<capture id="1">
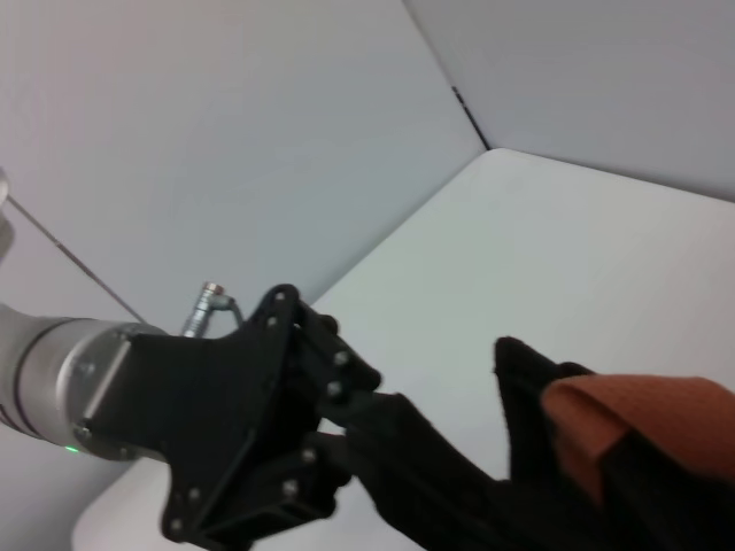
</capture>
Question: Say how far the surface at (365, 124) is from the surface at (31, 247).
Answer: Approx. 336mm.

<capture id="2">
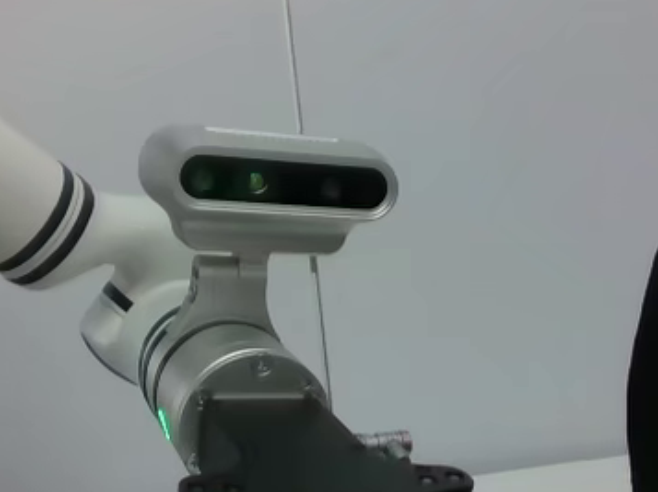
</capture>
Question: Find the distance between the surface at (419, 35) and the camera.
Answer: Approx. 818mm.

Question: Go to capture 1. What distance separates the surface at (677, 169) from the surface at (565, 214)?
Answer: Approx. 97mm.

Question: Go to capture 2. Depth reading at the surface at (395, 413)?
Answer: Approx. 837mm.

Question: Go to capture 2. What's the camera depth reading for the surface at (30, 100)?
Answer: Approx. 790mm.

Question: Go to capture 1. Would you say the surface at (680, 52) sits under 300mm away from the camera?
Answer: Nope.

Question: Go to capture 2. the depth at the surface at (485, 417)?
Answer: Approx. 846mm.

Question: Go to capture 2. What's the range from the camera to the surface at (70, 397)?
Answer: Approx. 800mm.

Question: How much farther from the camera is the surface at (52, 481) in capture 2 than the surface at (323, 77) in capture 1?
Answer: 120mm.

